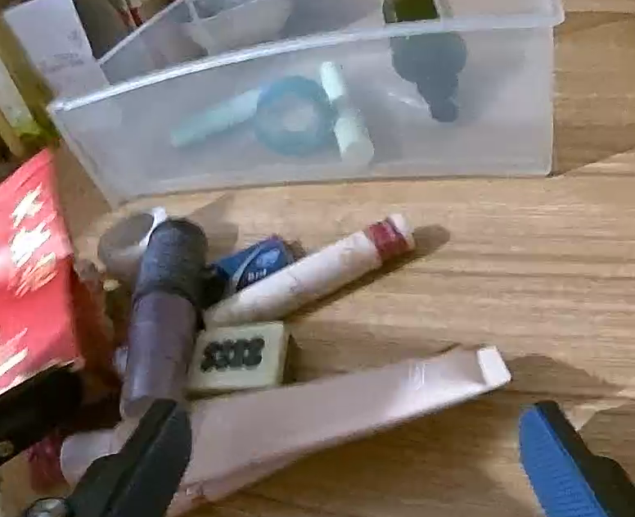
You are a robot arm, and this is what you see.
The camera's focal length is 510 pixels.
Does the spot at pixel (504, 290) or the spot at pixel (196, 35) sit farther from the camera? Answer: The spot at pixel (196, 35)
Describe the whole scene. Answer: Several small objects, including a pink squeeze tube, a purple cylinder and a pale block with dark markings, are piled on a wood-grain surface. A translucent plastic bin with a few items inside stands behind them, and a red package is at the left. Gripper fingers show at the bottom of the view.
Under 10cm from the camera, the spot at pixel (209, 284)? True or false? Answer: False
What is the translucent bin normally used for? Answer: Storing and organizing small items.
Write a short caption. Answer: A gripper reaches toward a cluttered pile of small items on a wooden surface.
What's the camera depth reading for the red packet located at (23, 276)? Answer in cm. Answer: 19.0cm
